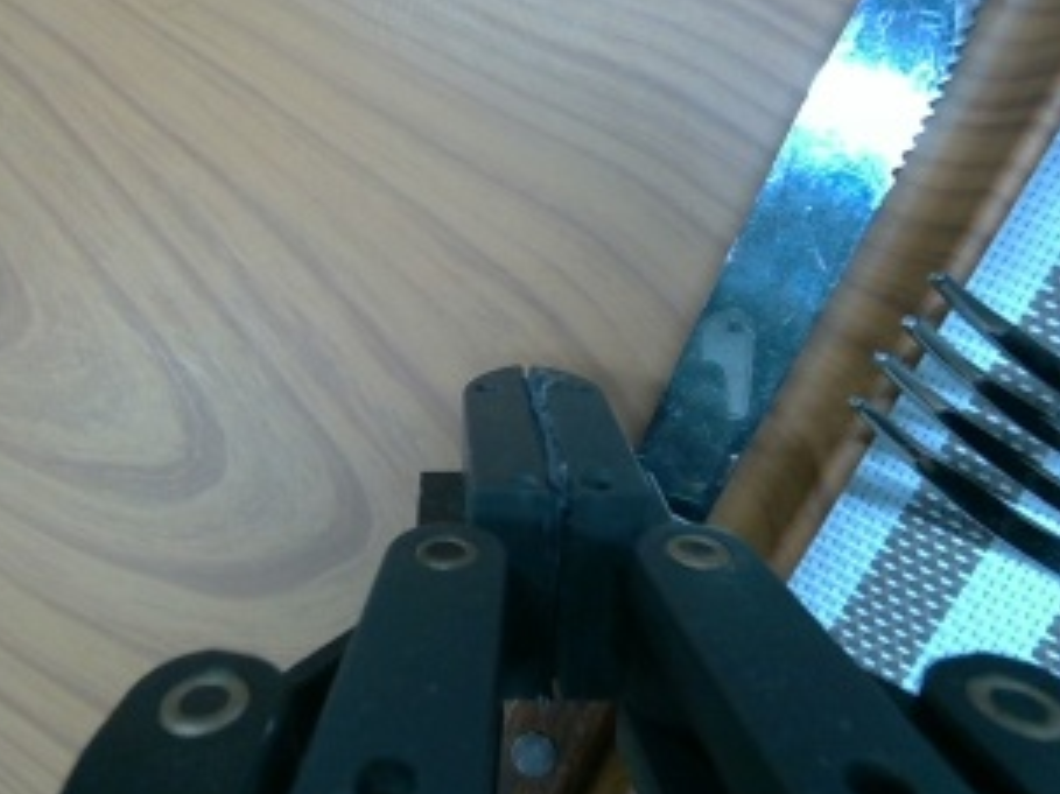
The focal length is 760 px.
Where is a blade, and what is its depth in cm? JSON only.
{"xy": [886, 71], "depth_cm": 10.0}
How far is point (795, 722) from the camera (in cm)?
4.8
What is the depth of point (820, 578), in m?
0.107
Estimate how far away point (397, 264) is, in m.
0.118
